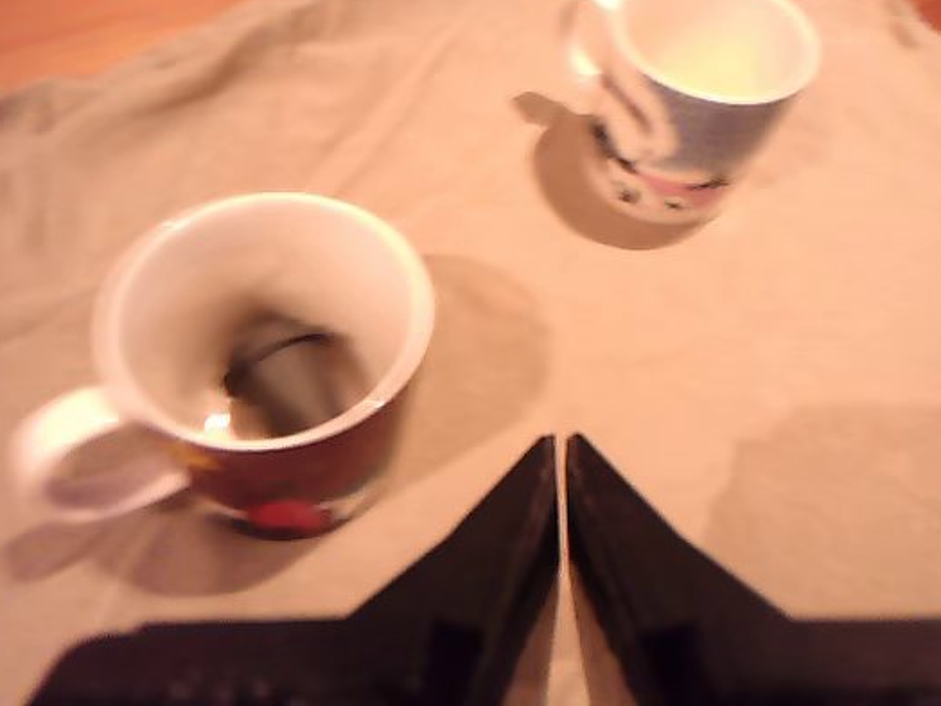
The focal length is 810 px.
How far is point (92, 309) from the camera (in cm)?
28.9
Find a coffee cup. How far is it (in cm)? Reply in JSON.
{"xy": [703, 54], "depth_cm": 35.8}
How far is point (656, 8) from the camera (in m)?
0.340
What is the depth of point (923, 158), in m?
0.410
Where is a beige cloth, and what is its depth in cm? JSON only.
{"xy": [810, 369], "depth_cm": 32.2}
